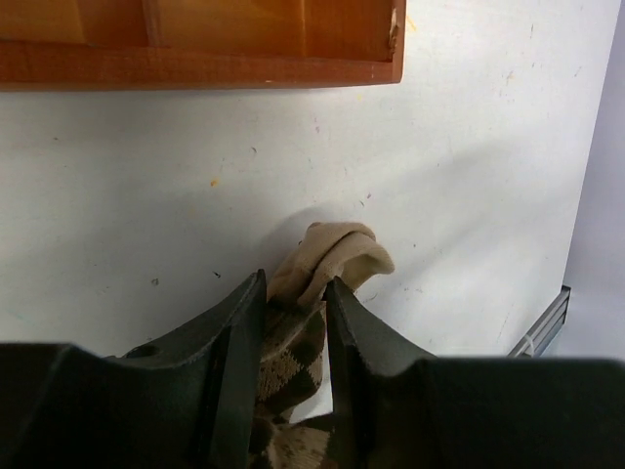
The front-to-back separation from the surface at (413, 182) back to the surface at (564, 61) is 12.9 centimeters.
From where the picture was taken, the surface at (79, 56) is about 7.0 centimeters away.
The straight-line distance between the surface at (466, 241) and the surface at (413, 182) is 10.6 centimeters.
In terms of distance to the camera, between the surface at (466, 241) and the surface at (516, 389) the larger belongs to the surface at (466, 241).
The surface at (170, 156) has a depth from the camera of 13.5 centimeters.
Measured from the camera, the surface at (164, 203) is 13.7 centimeters away.
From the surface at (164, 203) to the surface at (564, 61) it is 41.5 centimeters.
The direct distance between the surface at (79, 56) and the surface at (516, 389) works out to 8.5 centimeters.
